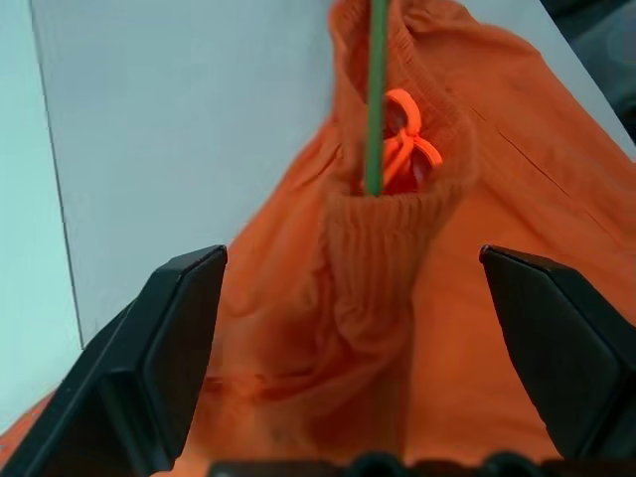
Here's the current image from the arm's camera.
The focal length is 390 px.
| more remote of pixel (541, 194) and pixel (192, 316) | Pixel (541, 194). |
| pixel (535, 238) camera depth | 21.9 cm. |
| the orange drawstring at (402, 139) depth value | 20.7 cm. |
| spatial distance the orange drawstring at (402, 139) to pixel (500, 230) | 7.7 cm. |
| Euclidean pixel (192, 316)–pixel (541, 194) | 20.7 cm. |
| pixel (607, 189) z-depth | 21.5 cm. |
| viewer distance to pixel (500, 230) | 22.3 cm. |
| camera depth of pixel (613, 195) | 21.4 cm. |
